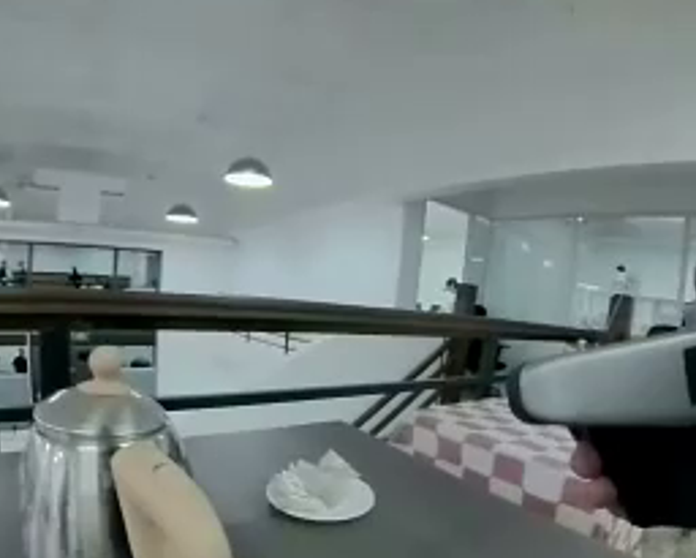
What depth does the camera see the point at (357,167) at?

It's roughly 184.2 inches from the lens.

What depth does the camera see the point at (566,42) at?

It's roughly 113.8 inches from the lens.

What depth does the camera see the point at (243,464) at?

It's roughly 24.7 inches from the lens.

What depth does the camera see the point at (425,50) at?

It's roughly 151.5 inches from the lens.

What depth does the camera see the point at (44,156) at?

It's roughly 198.0 inches from the lens.

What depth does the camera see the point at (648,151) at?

It's roughly 97.7 inches from the lens.

